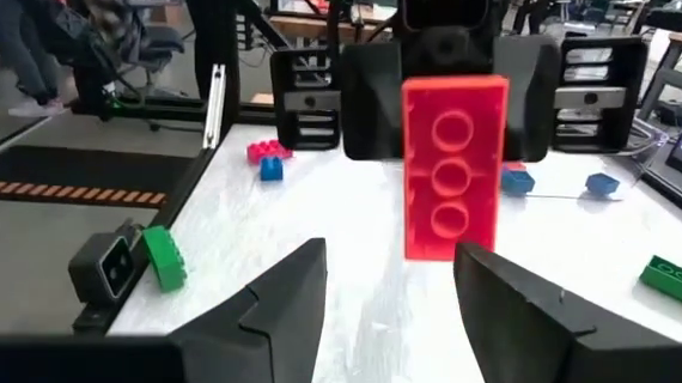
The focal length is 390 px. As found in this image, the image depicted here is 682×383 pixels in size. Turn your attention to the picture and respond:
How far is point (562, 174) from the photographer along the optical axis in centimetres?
63.1

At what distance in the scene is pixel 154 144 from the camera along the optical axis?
8.608 feet

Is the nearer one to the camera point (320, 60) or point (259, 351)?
point (259, 351)

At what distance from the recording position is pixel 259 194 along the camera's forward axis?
0.536 meters

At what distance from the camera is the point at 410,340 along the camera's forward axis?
0.341 m

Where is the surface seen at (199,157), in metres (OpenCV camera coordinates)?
(-0.223, -0.054, 0.619)

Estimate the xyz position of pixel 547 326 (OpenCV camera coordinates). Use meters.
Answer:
(0.035, 0.023, 0.063)

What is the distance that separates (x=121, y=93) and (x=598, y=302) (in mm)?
831

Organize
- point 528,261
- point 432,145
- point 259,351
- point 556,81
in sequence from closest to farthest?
point 259,351 → point 432,145 → point 556,81 → point 528,261

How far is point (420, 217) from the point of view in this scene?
0.139 m

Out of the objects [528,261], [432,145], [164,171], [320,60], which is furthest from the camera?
[164,171]

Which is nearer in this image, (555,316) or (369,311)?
(555,316)

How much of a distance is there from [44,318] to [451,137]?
5.670 feet

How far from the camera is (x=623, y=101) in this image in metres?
0.182

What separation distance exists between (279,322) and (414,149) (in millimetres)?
85

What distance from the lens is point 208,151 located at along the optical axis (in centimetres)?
63.3

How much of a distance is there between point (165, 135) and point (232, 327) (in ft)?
9.746

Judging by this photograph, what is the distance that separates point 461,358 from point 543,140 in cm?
22.2

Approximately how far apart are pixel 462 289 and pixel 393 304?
291 millimetres

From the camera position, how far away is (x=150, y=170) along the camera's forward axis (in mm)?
2322

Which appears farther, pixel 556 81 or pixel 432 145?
pixel 556 81

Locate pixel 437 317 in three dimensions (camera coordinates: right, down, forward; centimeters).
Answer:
(9.1, 12.0, 36.5)

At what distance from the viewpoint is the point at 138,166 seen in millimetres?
2356
